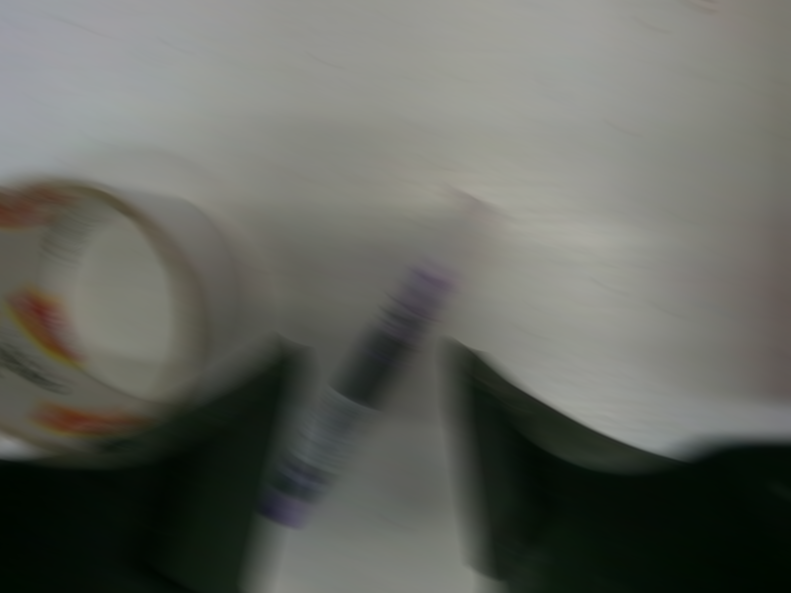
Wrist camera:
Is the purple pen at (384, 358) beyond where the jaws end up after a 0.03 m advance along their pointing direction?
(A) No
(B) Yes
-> A
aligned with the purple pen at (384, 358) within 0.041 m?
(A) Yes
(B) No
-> A
